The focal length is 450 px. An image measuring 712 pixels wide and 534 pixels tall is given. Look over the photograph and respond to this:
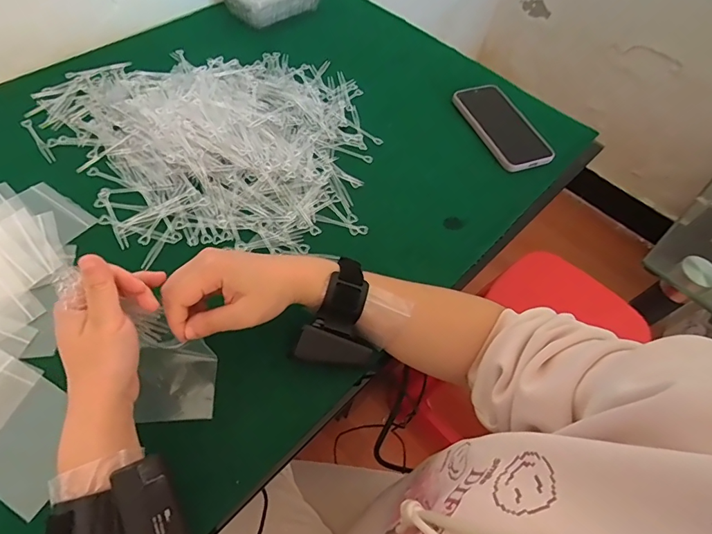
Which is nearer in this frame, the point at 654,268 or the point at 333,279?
the point at 333,279

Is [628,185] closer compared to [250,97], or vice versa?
[250,97]

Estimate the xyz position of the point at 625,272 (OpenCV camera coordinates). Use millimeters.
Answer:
(848, 16, 1443)

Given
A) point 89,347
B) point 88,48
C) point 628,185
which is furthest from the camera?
point 628,185

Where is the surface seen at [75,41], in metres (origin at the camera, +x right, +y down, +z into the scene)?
(-0.374, -0.300, 0.583)

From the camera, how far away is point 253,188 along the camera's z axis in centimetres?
51.3

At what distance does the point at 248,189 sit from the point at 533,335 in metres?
0.338

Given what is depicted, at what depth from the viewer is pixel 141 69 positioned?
608 mm

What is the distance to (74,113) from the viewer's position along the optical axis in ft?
1.801

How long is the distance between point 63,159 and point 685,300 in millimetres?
1161

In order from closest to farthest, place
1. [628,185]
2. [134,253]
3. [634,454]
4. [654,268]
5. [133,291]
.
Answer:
[634,454]
[133,291]
[134,253]
[654,268]
[628,185]

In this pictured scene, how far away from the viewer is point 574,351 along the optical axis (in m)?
0.344

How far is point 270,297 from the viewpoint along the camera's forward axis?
36.3 cm

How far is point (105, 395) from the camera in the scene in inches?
11.96

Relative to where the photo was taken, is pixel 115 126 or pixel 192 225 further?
pixel 115 126

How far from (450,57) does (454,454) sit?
588 millimetres

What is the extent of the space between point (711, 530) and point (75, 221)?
1.793 ft

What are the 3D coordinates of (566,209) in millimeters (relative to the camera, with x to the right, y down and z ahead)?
(716, -195, 1557)

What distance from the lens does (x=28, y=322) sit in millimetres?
401

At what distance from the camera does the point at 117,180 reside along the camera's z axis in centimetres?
50.4

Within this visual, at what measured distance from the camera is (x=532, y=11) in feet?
4.678

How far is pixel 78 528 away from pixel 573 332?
372 mm

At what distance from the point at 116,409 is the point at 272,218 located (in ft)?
0.837
